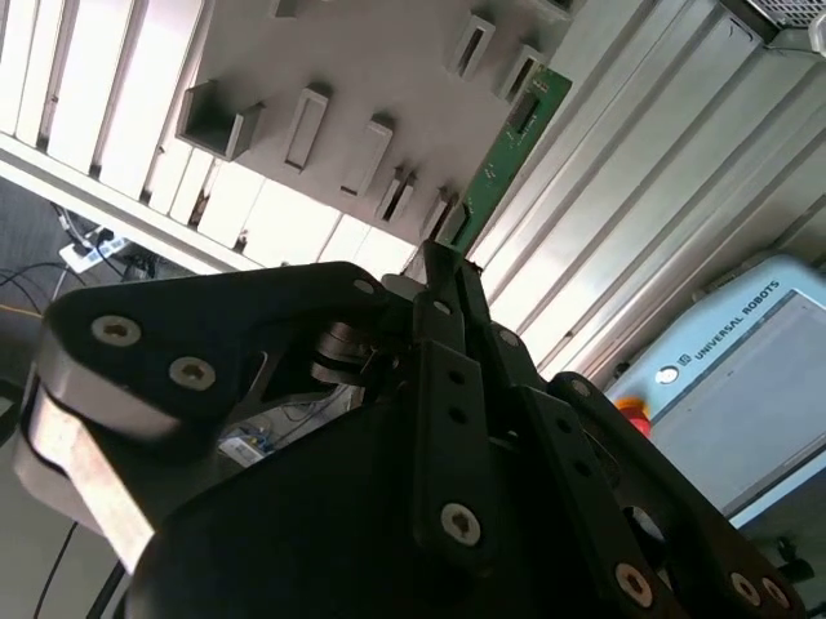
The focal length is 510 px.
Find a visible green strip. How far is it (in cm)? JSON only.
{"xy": [546, 90], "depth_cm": 16.0}
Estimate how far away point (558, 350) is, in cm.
45.5
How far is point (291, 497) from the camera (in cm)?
6.7
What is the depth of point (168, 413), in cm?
6.8
